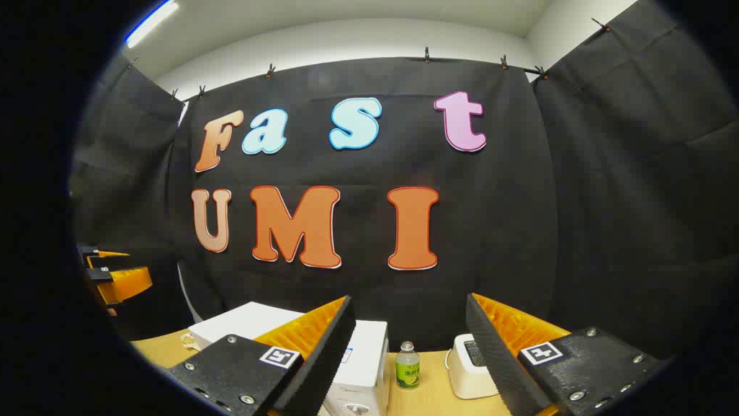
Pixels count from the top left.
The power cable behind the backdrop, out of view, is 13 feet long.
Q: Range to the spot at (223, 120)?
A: That's 84.7 centimetres.
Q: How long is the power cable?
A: The power cable is 13 feet long.
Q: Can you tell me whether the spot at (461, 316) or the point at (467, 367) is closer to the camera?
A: Pretty sure it's the point at (467, 367).
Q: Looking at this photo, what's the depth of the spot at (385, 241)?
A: Somewhere near 70.1 centimetres.
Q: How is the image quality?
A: The scene is fairly well lit, with strong fisheye distortion and dark corners.
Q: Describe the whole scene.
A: A gripper with black and orange fingers faces a light wooden table holding white objects and a small item with a green label. Behind it hangs a black cloth backdrop with colorful letters spelling "Fast UMI". A pale wall and ceiling show above the cloth.
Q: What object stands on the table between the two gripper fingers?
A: Bottle
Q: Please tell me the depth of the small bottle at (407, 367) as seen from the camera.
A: It's roughly 41.5 centimetres from the lens.
